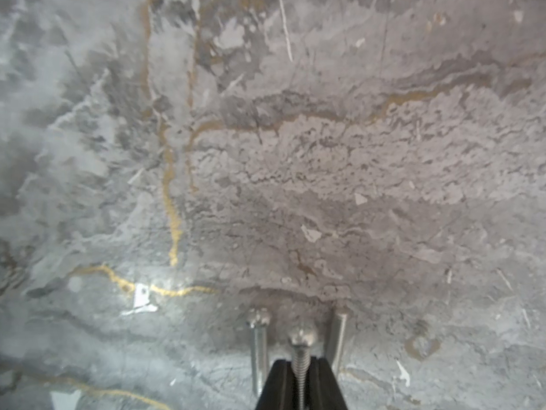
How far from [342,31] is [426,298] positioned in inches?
3.54

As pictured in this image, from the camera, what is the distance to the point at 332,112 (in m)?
0.089

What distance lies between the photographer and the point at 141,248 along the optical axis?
0.324ft

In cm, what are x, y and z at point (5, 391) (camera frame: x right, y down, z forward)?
(-8.9, 5.9, 11.0)

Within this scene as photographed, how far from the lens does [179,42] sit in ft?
0.278

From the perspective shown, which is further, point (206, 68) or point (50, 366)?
point (50, 366)

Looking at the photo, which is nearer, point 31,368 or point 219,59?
point 219,59

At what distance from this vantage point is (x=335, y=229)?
98mm

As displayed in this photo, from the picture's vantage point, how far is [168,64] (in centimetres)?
8.6

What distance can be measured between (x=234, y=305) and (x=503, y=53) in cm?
11.5

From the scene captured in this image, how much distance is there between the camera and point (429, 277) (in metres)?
0.102

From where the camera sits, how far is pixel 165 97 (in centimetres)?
8.8

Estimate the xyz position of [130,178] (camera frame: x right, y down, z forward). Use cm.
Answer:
(-4.2, -0.7, 9.4)

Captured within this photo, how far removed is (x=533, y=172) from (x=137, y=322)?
0.144m

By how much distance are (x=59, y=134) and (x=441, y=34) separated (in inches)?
4.48

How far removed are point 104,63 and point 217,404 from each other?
11.1 centimetres

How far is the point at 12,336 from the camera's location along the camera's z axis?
0.105 m

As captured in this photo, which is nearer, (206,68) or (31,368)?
(206,68)

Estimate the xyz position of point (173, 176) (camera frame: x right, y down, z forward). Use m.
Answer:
(-0.029, -0.008, 0.093)

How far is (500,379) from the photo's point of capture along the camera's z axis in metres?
0.114

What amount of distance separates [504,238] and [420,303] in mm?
38
